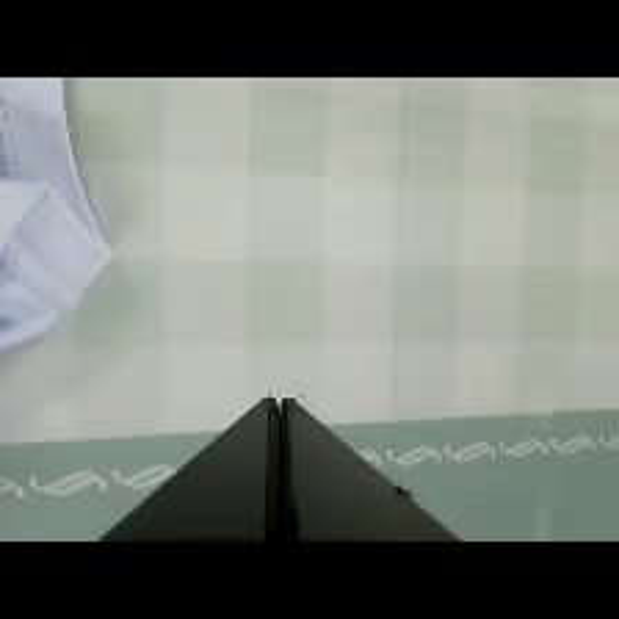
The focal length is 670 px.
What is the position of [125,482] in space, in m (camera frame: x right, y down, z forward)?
(-0.075, 0.075, 0.307)

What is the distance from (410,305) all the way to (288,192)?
88mm

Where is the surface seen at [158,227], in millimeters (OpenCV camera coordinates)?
(-59, -42, 303)

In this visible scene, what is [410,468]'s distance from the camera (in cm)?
35.6

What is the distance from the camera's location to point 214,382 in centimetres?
31.8

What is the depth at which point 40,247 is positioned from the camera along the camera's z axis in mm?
250

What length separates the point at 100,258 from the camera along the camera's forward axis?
0.269 m

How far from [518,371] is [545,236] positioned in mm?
78

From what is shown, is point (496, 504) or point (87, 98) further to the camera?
point (496, 504)

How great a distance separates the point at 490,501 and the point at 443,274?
13.1 cm

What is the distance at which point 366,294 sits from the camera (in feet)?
1.116

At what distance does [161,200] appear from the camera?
303mm

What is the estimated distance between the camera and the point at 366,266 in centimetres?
33.9

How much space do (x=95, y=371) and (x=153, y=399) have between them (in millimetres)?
29

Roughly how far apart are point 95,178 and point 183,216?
42 mm

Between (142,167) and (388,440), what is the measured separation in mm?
185

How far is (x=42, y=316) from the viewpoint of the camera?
26.1 cm

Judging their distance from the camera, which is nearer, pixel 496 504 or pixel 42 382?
pixel 42 382

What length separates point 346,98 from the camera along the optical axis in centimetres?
32.7

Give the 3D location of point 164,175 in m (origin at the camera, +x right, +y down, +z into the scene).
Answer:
(-0.056, -0.066, 0.302)

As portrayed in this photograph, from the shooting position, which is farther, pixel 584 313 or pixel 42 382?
pixel 584 313
